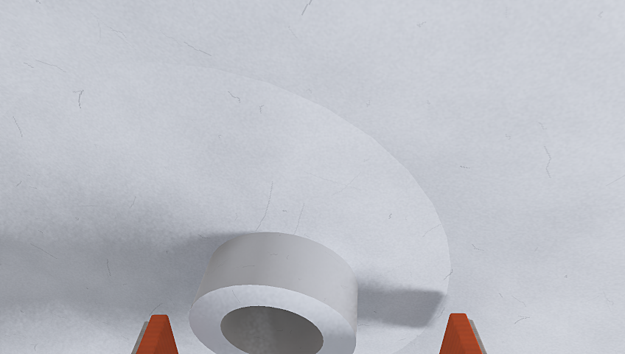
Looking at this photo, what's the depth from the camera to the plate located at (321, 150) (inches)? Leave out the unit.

3.9

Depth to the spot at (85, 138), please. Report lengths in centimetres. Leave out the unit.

10.5

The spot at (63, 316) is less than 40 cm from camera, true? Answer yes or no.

Yes.

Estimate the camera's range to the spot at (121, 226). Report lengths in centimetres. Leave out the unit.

12.7

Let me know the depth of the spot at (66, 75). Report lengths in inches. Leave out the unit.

3.7

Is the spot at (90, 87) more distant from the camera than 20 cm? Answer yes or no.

No.

